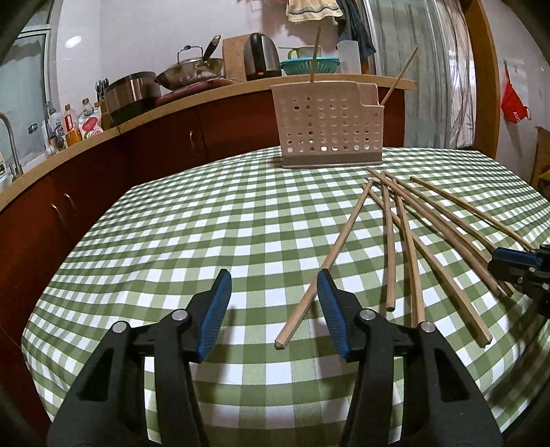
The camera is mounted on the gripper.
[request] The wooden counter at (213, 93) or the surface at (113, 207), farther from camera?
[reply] The wooden counter at (213, 93).
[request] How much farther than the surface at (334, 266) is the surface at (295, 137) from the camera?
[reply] ~163 mm.
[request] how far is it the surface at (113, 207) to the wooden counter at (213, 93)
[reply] ~456 mm.
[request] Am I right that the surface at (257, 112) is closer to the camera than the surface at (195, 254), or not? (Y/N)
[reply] N.
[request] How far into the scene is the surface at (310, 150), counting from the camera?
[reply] ~333 mm.
